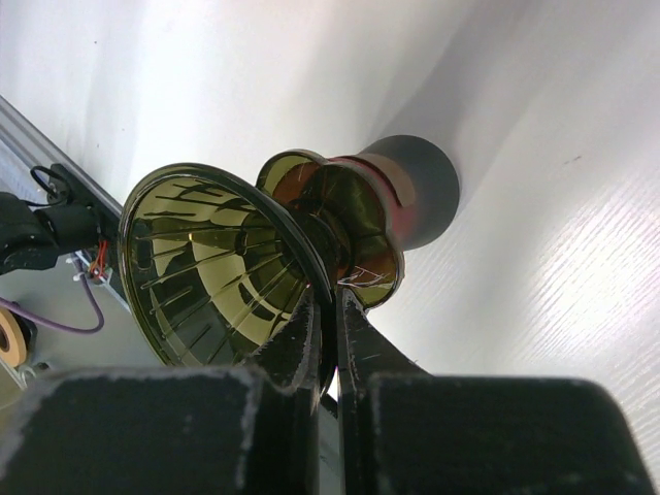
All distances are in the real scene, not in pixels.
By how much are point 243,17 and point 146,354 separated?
1.514ft

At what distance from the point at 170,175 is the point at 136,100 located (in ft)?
1.249

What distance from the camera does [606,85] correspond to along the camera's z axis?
0.809 feet

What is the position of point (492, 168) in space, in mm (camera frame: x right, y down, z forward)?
(114, -59, 291)

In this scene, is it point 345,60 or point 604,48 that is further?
point 345,60

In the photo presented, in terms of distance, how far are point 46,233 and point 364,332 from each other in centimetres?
50.2

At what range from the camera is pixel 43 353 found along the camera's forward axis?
75.8 centimetres

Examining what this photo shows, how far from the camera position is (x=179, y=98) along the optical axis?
42.2 cm

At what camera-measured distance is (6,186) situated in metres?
0.659

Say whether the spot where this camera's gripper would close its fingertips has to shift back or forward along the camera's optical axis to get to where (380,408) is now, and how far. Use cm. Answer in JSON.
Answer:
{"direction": "back", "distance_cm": 11.7}

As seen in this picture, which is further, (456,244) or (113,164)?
(113,164)

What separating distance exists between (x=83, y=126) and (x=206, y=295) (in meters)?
0.454

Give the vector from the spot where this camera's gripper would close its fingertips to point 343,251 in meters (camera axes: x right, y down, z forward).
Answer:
(0.006, -0.017, 0.041)

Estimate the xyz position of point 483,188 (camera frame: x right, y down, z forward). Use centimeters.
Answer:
(11.0, -4.6, 29.8)

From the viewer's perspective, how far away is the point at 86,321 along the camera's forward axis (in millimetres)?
639

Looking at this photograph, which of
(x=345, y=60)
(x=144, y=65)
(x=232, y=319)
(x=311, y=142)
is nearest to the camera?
(x=232, y=319)

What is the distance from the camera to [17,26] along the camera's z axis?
0.529 metres

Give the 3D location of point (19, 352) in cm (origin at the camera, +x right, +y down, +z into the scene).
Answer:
(-58.5, 18.9, 73.9)

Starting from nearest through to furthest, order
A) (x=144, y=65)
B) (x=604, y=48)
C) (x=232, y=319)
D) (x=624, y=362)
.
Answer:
(x=232, y=319)
(x=604, y=48)
(x=624, y=362)
(x=144, y=65)

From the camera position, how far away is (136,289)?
0.596 feet

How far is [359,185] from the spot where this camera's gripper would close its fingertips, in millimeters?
62

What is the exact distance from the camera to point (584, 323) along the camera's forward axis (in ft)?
0.945

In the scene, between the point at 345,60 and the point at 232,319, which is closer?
the point at 232,319

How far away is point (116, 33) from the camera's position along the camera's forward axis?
444 millimetres

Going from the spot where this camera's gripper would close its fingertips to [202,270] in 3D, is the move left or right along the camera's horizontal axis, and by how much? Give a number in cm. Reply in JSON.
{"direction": "left", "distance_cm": 6.2}

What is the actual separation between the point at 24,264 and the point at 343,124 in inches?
15.57

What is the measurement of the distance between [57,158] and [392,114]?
1.645 ft
